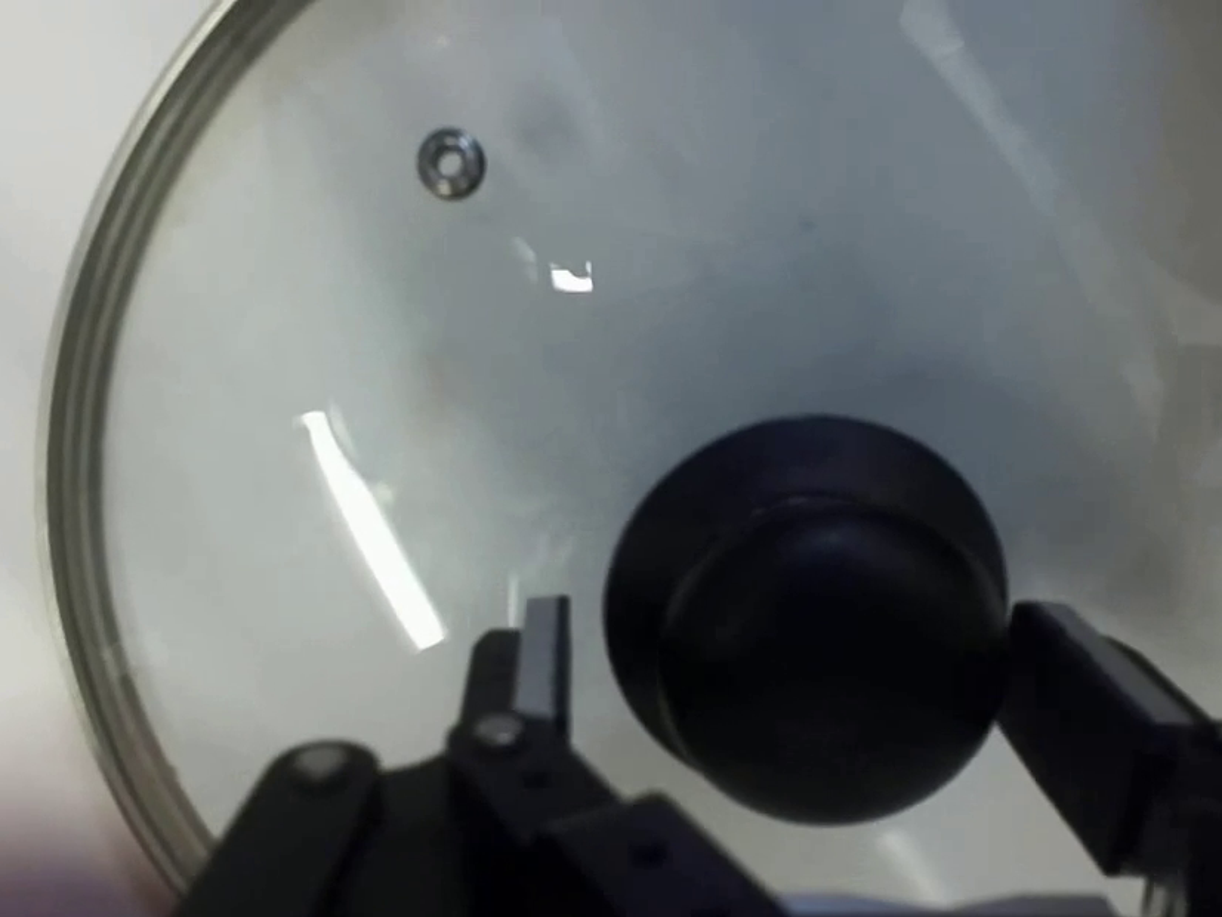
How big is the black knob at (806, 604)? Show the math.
Actual size ≈ 6.5 cm
Opposite edges: (806, 419), (806, 821)
Size in the image = 821 − 419 = 402 px
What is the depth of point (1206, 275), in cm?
18.3
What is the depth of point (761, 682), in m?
0.161
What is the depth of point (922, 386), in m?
0.188
